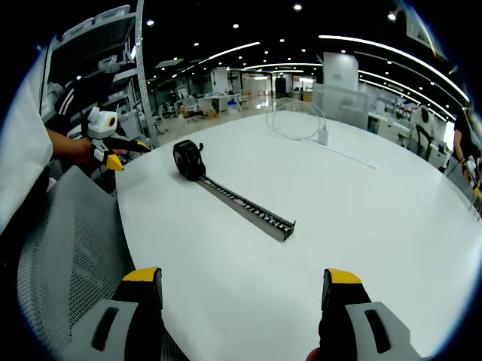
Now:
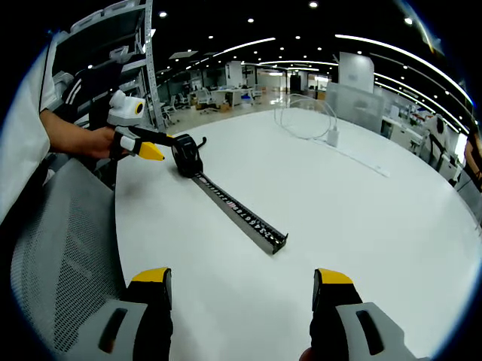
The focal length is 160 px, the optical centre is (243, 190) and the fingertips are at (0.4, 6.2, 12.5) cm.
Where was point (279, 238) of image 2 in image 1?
[288, 225]
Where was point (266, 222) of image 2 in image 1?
[274, 214]
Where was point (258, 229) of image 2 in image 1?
[268, 220]
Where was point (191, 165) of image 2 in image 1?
[195, 168]
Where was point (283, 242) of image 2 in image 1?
[292, 229]
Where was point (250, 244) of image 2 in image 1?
[260, 235]
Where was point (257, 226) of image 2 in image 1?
[267, 218]
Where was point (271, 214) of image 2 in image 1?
[278, 207]
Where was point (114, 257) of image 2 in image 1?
[127, 265]
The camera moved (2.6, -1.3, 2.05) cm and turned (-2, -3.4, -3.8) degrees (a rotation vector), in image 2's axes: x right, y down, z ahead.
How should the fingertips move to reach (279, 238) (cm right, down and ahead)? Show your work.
In image 1: (288, 225)
Lens distortion: small
Without the rotation = (288, 225) rotated by (2, 3.4, 3.8) degrees = (296, 223)
Parallax in x = 296 - 279 = 17 px
Pixels from centre = 296 - 243 = 53 px
Depth = (focal length * move right - pixels from centre * move ahead) / parallax = (160 * 2.6 - 53 * 2.05) / 17 = (416 - 108.65) / 17 = 307.35 / 17 = 18.1 cm
Right of the camera: about 4.2 cm
Down from the camera: about 5.7 cm
Offset = (right, down, depth) - fingertips = (4.2, 5.7, 18.1) - (0.4, 6.2, 12.5) = (3.8, -0.5, 5.6) cm
Between the fingers? no
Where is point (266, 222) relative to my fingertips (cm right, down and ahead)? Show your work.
In image 1: (274, 214)
Lens distortion: small
Without the rotation = (274, 214) rotated by (2, 3.4, 3.8) degrees = (282, 211)
Parallax in x = 282 - 266 = 16 px
Pixels from centre = 282 - 243 = 39 px
Depth = (focal length * move right - pixels from centre * move ahead) / parallax = (160 * 2.6 - 39 * 2.05) / 16 = (416 - 79.95) / 16 = 336.05 / 16 = 21.0 cm
Right of the camera = (x - centre x) * depth / focal length = (266 - 243) * 21.0 / 160 = 3.0 cm
Down from the camera = (y - centre y) * depth / focal length = (222 - 190) * 21.0 / 160 = 4.2 cm
Offset = (right, down, depth) - fingertips = (3.0, 4.2, 21.0) - (0.4, 6.2, 12.5) = (2.6, -2.0, 8.5) cm
Between the fingers? no
